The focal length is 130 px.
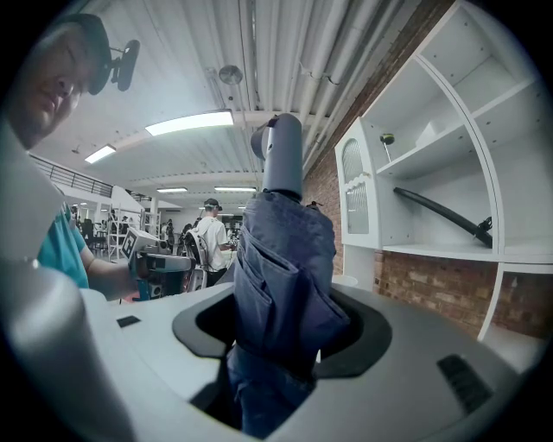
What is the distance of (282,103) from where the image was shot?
135.3cm

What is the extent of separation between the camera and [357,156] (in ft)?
1.879

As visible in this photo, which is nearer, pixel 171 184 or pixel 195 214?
pixel 171 184

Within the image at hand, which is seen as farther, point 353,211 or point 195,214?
point 195,214

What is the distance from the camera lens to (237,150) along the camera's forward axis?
7.686 ft

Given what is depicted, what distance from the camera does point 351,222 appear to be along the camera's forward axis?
65.8 cm

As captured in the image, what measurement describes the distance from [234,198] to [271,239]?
14.299 ft

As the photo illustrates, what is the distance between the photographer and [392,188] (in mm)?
467

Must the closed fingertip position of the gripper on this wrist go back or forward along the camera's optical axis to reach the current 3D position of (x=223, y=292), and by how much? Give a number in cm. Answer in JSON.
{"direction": "back", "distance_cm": 2.8}

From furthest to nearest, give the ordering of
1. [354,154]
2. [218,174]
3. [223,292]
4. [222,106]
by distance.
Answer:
[218,174]
[222,106]
[354,154]
[223,292]

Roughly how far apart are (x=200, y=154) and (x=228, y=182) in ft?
3.783

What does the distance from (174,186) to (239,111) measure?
3.486 m

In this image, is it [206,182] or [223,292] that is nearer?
[223,292]

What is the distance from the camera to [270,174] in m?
0.109

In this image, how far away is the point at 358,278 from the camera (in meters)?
0.707

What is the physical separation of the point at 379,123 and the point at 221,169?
3.404 metres

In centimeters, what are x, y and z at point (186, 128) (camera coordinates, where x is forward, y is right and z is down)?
(115.0, -109.1, -108.7)

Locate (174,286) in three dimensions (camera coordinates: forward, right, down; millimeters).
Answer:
(214, -221, 138)

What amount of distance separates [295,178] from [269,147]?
1.75 inches

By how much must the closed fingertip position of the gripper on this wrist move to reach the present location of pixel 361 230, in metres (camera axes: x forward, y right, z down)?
(0.456, 0.397, -0.005)

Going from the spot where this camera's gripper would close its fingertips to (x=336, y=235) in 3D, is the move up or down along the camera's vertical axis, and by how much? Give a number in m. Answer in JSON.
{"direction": "down", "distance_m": 0.111}

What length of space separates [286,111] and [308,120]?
0.386m

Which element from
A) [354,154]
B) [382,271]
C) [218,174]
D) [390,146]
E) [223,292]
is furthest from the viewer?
[218,174]

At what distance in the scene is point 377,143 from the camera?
1.563 feet

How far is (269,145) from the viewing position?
119 millimetres

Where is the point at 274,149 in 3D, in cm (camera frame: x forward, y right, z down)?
(11.3, -0.5, -6.6)

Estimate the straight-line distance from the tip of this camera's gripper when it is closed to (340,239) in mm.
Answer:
1390
